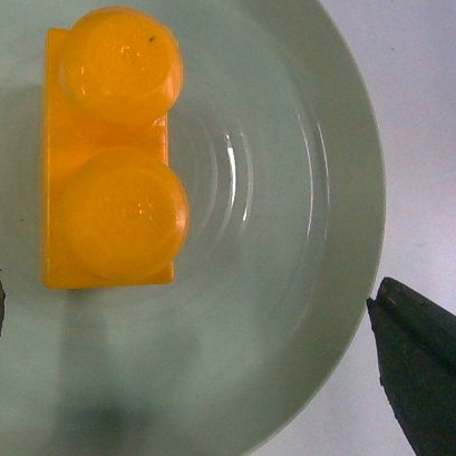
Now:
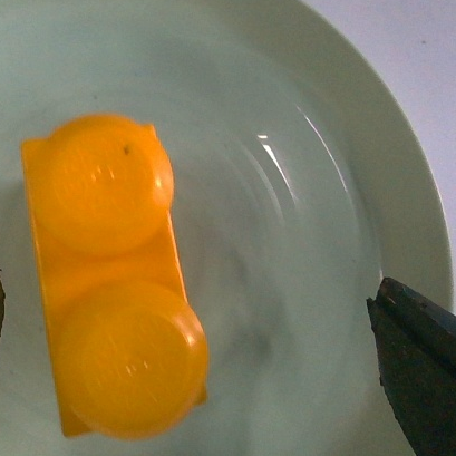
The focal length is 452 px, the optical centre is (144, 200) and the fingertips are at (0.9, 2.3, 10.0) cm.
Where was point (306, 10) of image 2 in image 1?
out of view
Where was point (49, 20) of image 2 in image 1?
out of view
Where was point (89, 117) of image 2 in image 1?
[121, 8]
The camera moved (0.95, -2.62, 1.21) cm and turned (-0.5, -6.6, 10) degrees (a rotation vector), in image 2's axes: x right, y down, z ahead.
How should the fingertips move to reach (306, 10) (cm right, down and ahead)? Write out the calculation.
Match in image 1: out of view, so can't triangulate
Estimated depth ≈ 14.0 cm
Right of the camera = (x − centre x) × depth ÷ focal length = (306 − 144) × 14.0 ÷ 452 = 5.0 cm
Down from the camera = (y − centre y) × depth ÷ focal length = (10 − 200) × 14.0 ÷ 452 = -5.9 cm
From the fingertips = (right, down, depth) − fingertips = (5.0, -5.9, 14.0) − (0.9, 2.3, 10.0) = (4.1, -8.2, 4.0) cm
Between the fingers? no
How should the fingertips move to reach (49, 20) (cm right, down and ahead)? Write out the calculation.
Match in image 1: out of view, so can't triangulate
Estimated depth ≈ 13.7 cm
Right of the camera = (x − centre x) × depth ÷ focal length = (49 − 144) × 13.7 ÷ 452 = -2.9 cm
Down from the camera = (y − centre y) × depth ÷ focal length = (20 − 200) × 13.7 ÷ 452 = -5.5 cm
From the fingertips = (right, down, depth) − fingertips = (-2.9, -5.5, 13.7) − (0.9, 2.3, 10.0) = (-3.8, -7.8, 3.7) cm
Between the fingers? no
